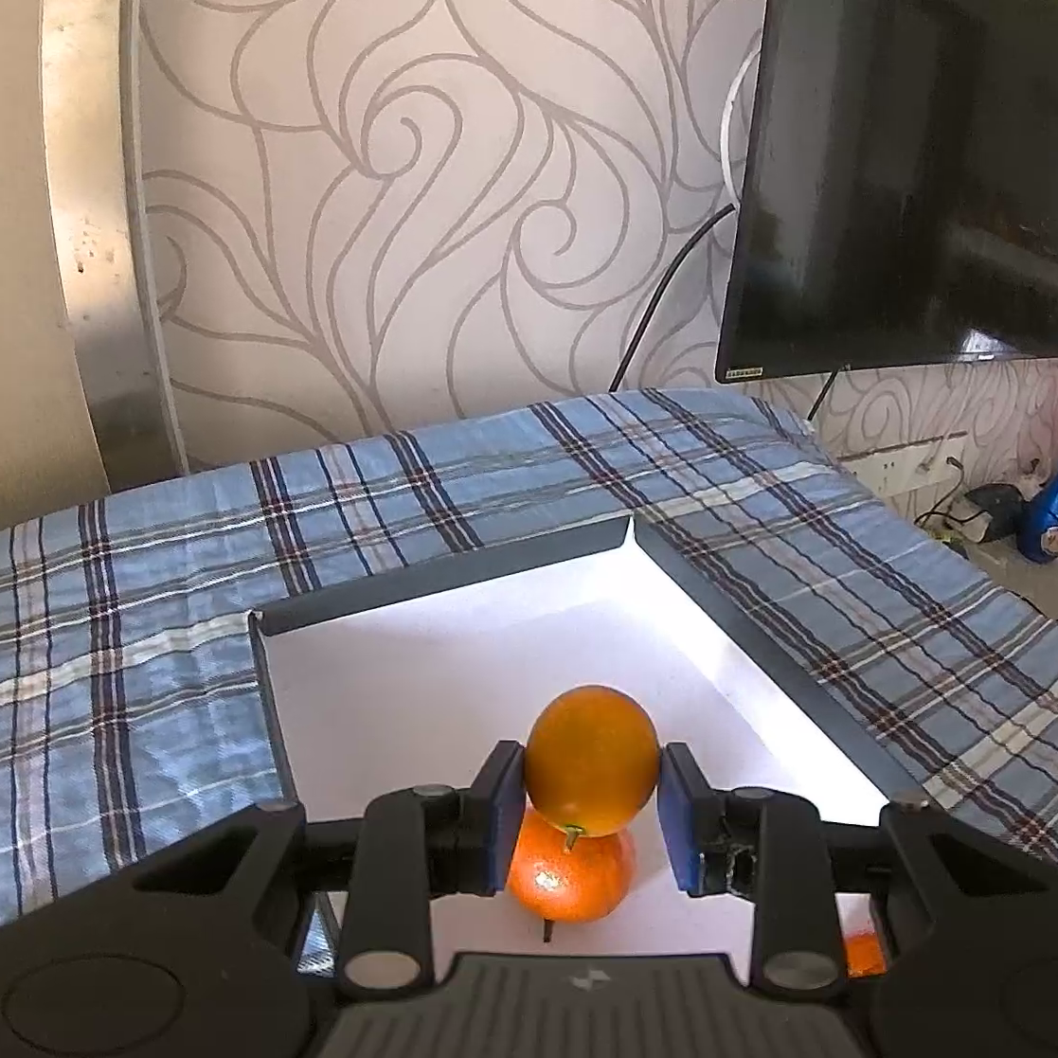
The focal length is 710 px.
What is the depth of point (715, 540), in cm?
37.7
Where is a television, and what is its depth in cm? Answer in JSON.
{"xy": [950, 164], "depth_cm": 56.6}
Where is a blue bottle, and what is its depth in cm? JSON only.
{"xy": [1049, 514], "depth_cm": 102.8}
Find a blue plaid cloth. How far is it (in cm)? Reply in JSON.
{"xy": [50, 694], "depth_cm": 25.0}
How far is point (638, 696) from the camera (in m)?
0.280
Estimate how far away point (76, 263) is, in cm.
30.8
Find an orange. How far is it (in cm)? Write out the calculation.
Position in the image: (592, 750)
Edges: (546, 817), (637, 703)
Apparent size = √((637 − 546)² + (817 − 703)²) = 146 px
Actual size ≈ 3.1 cm
Depth = focal length × actual size / apparent size = 710 × 3.1 / 146 = 15.1 cm
